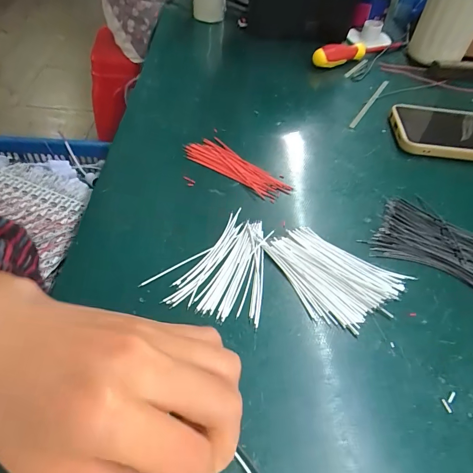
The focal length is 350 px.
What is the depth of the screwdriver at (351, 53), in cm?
48.7
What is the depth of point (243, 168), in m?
0.315
